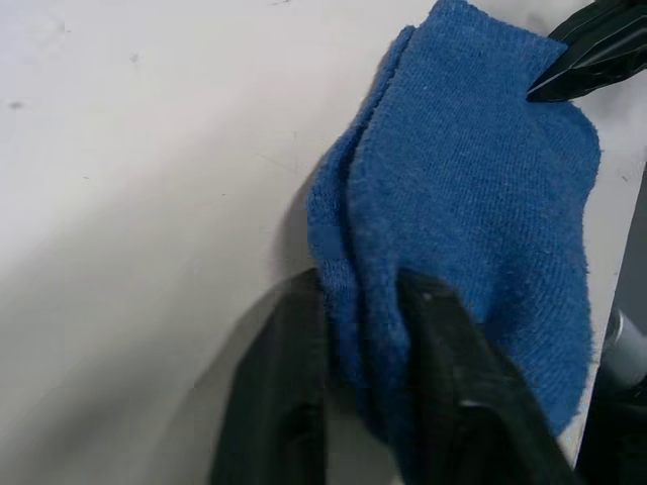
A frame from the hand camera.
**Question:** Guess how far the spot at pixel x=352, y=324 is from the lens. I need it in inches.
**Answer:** roughly 3.3in

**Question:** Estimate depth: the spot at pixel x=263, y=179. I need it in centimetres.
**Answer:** roughly 10.5cm

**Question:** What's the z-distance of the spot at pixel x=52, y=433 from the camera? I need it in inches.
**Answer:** roughly 2.9in

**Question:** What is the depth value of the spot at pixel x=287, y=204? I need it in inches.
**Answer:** roughly 4.0in

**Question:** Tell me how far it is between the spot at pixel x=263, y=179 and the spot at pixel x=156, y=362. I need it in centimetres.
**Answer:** roughly 5.0cm

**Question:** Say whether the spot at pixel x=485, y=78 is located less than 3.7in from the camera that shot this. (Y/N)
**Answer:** N

